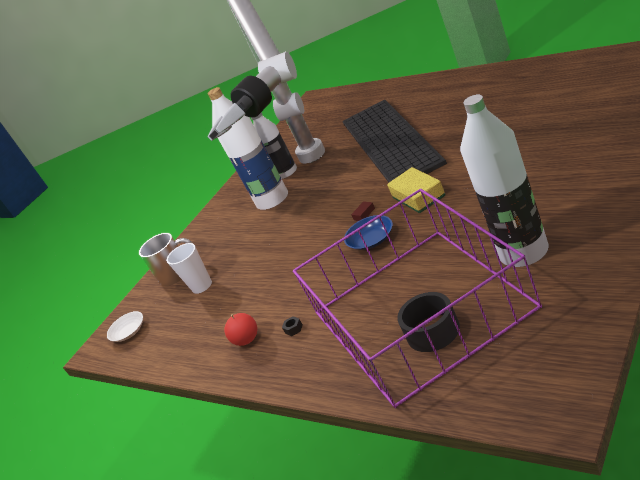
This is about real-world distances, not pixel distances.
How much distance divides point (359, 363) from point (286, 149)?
792 mm

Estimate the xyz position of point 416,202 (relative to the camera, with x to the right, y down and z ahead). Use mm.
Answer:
(197, -77, 1527)

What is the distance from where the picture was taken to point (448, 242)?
56.14 inches

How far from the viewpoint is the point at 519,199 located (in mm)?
1215

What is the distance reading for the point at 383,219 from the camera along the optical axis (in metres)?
1.546

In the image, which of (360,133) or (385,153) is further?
(360,133)

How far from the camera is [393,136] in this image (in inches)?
71.51

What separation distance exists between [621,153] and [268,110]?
288.1cm

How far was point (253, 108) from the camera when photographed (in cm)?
144.9

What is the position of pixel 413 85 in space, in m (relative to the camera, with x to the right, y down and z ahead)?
(0.255, -0.422, 2.038)

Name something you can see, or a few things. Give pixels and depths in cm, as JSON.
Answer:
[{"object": "keyboard", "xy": [392, 141], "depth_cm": 180.3}, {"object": "nut", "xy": [292, 326], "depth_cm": 139.0}]

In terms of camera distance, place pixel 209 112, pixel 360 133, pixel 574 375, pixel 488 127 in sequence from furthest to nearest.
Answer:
pixel 209 112, pixel 360 133, pixel 488 127, pixel 574 375

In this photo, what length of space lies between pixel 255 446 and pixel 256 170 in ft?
2.783

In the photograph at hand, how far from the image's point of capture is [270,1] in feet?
14.970

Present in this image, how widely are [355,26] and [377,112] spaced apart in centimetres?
284.1

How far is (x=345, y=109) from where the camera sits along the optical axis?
6.877ft

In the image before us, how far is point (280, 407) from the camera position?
49.74 inches

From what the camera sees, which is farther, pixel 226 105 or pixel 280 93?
pixel 280 93
